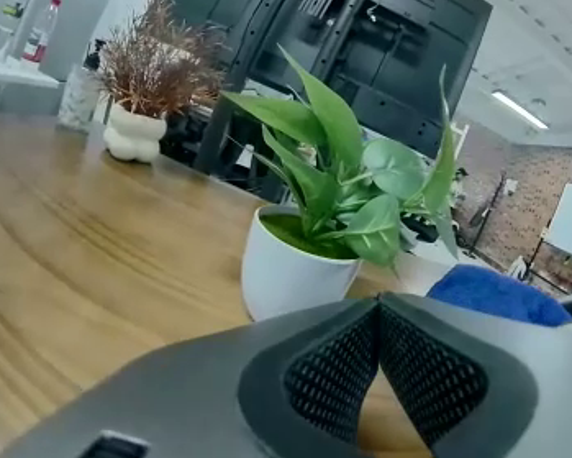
Query: In this image, which is closer: the surface at (x=218, y=27) or the white flower pot at (x=287, y=270)? Answer in a sentence.
Result: That would be the white flower pot at (x=287, y=270).
Query: Is the surface at (x=149, y=84) in excess of 0.6 m from the lens? Return a boolean.
Result: false
Query: Measured from the camera, is the surface at (x=413, y=330) farther than the surface at (x=489, y=174)? Return a boolean.
Result: false
Query: What distance separates the surface at (x=492, y=51) from the camera? A rough figure will do. Tell me briefly.
Result: About 1.78 m.
Query: Tell me if the surface at (x=274, y=350) is nearer to the camera than 0.2 m. Return a boolean.
Result: true
